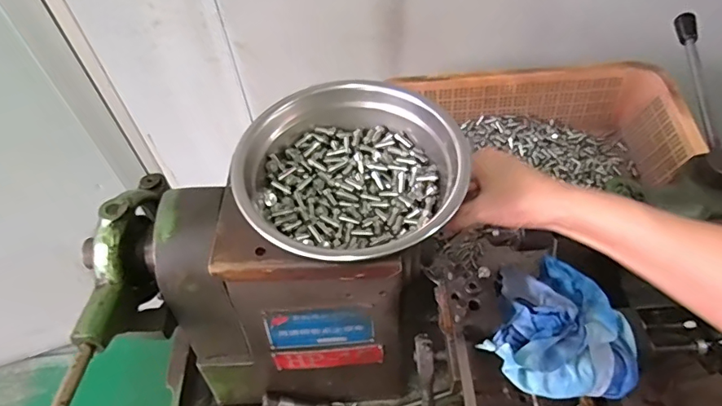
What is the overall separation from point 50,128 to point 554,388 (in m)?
1.317

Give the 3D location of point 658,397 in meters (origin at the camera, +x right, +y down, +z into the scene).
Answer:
(0.306, 0.200, 0.516)

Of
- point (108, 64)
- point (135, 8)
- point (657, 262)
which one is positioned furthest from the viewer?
point (108, 64)

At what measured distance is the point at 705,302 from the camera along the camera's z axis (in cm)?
32.2

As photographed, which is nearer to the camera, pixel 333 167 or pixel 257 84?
pixel 333 167

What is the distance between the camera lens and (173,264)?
0.419 m

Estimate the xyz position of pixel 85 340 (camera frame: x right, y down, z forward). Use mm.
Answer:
(-218, 109, 398)

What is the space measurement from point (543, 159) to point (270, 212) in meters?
0.470

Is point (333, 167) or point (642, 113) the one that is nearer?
point (333, 167)

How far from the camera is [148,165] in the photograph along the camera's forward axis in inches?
38.55

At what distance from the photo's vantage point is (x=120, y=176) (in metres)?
0.983

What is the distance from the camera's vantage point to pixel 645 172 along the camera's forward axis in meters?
0.724

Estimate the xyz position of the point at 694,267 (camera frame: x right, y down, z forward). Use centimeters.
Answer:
(21.1, 4.1, 31.8)

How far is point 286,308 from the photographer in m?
0.447

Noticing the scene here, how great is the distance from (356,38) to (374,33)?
0.030m

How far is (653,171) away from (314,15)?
545 millimetres

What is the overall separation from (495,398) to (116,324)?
0.327 metres

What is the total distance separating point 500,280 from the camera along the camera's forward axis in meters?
0.437

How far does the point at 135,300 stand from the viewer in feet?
1.492

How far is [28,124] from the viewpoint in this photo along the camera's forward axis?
1228mm

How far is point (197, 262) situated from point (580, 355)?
315mm

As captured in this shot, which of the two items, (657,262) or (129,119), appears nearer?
(657,262)

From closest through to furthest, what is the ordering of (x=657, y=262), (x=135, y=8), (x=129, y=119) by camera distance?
(x=657, y=262) < (x=135, y=8) < (x=129, y=119)
